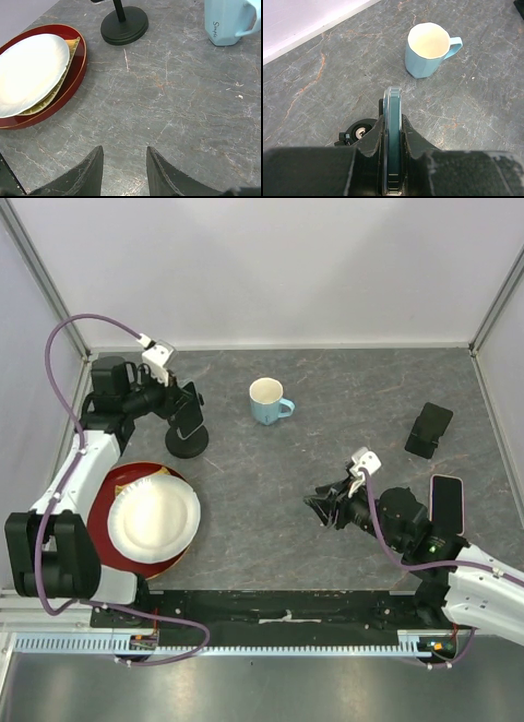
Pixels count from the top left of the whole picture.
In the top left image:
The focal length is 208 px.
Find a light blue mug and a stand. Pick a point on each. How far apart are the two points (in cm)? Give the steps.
Light blue mug: at (226, 19), depth ≈ 32.4 cm
Stand: at (124, 26), depth ≈ 46.3 cm
Difference across the image ≈ 17.2 cm
Depth difference = 46.3 - 32.4 = 13.9 cm
Total distance = √(difference across the image² + depth difference²) = √(17.2² + 13.9²) = 22.1 cm
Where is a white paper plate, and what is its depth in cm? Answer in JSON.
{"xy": [25, 72], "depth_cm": 44.9}
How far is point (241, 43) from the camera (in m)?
0.379
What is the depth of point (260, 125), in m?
0.301
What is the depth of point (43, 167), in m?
0.365
